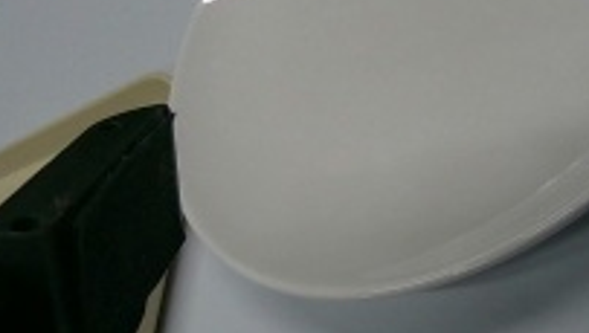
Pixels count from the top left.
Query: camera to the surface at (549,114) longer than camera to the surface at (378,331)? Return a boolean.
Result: false
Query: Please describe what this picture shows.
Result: The picture shows a close view of part of a smooth, off-white plate, with a very dark, angular gripper-like part touching its left edge and a beige rimmed object behind that part.
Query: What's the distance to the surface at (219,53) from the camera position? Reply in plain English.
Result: Approximately 23.4 centimetres.
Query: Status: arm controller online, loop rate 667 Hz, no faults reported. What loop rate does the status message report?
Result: 667 Hz
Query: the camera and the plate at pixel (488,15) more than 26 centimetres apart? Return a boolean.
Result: false
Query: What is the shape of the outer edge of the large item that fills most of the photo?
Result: Curved and rounded
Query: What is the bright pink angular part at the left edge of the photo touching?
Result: It is very dark, not pink; it appears to touch the plate.
